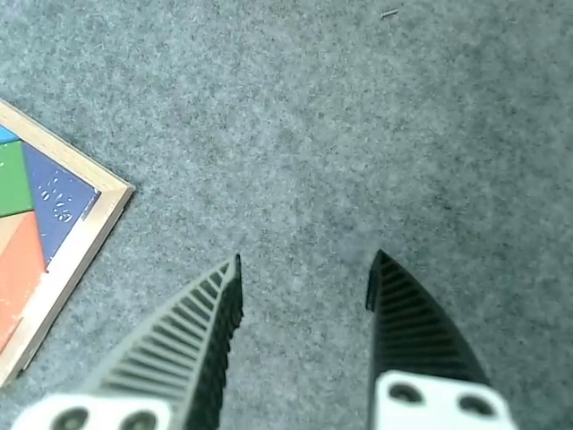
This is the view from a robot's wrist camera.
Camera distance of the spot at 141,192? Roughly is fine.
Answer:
0.19 meters
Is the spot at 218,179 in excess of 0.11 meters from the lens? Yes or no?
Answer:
yes
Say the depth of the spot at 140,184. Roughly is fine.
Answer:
0.19 meters
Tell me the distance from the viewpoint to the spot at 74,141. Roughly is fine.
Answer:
0.20 meters
